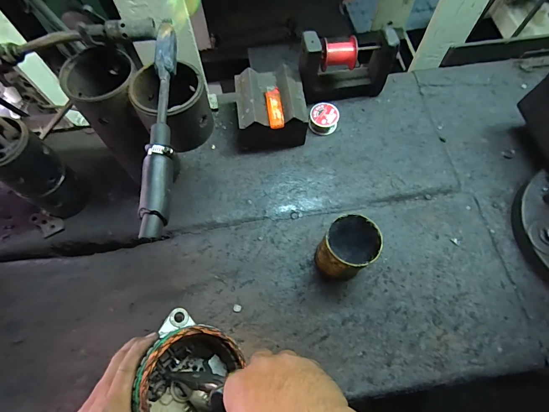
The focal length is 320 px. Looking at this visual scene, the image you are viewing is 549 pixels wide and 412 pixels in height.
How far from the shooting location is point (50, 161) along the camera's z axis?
47.2cm

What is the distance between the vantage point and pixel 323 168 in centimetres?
60.2

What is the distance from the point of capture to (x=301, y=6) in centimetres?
200.3

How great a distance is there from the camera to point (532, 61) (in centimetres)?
68.7

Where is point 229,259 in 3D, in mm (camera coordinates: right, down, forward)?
(-76, 90, 540)

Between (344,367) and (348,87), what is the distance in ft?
1.631

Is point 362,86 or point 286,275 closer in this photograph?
point 286,275

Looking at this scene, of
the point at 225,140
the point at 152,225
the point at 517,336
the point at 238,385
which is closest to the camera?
the point at 238,385

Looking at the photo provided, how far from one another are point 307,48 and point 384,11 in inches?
27.67

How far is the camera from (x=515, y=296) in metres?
0.502

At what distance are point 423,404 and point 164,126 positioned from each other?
50.40 inches

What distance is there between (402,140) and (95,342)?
0.636 m

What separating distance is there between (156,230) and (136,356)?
0.548 ft

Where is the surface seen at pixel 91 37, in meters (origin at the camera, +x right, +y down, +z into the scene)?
(-0.217, -0.200, 0.383)

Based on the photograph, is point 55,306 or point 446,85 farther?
point 446,85

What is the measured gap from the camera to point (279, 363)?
0.290m

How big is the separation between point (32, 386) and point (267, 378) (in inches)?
16.65

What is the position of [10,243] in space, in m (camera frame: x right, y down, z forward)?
(-0.446, 0.063, 0.548)

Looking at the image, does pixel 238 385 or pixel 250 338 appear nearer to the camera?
pixel 238 385

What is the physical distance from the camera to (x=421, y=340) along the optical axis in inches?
19.05

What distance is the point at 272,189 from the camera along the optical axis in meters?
0.585

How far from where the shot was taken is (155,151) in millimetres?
339

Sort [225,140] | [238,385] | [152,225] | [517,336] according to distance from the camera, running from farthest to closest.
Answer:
[225,140]
[517,336]
[152,225]
[238,385]
